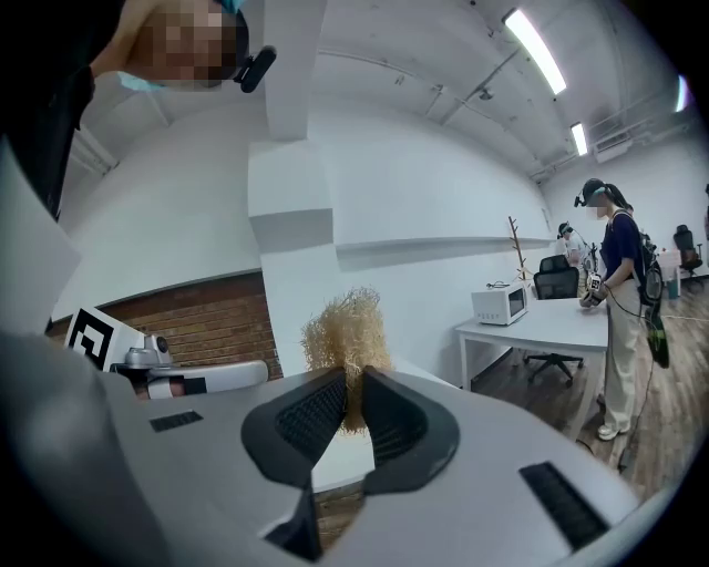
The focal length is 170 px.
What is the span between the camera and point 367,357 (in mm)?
106

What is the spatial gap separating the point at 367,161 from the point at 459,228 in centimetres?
92.4

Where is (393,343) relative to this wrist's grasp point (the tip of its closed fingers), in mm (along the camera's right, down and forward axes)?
(288, 372, 1020)

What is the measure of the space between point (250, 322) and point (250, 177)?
0.800 metres

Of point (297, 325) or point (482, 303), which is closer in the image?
point (297, 325)

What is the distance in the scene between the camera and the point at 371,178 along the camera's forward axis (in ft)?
3.458

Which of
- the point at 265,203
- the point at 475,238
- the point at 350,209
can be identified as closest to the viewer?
the point at 265,203

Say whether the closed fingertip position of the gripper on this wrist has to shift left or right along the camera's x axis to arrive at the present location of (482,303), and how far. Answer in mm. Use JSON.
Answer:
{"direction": "right", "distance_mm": 935}

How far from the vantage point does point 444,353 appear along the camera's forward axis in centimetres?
124.3

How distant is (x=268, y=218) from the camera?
0.695 meters

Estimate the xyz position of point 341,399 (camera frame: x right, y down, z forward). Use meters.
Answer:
(-0.008, 0.075, 0.095)

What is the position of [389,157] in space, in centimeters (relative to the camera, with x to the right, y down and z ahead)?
(28.2, -100.2, 113.5)

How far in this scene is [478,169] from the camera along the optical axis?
1.553 metres

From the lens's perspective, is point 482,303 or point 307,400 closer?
point 307,400

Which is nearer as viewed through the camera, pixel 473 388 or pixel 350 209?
pixel 350 209

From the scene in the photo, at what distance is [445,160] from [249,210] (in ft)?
6.051

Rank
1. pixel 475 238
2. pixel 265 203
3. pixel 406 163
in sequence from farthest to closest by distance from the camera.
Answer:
pixel 475 238 → pixel 406 163 → pixel 265 203

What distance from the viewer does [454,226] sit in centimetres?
123.8

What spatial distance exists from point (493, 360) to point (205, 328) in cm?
257.5

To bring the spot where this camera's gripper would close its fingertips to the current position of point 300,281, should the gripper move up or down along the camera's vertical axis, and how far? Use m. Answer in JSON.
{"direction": "up", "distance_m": 0.062}

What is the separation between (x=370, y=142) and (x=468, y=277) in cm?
147.1

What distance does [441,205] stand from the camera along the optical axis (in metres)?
1.226

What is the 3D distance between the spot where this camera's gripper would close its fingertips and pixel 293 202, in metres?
0.803

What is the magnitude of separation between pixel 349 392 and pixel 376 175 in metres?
1.295

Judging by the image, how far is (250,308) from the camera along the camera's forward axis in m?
0.909

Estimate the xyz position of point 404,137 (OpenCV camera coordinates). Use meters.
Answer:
(0.476, -1.363, 1.238)

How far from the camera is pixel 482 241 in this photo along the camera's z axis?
1565 millimetres
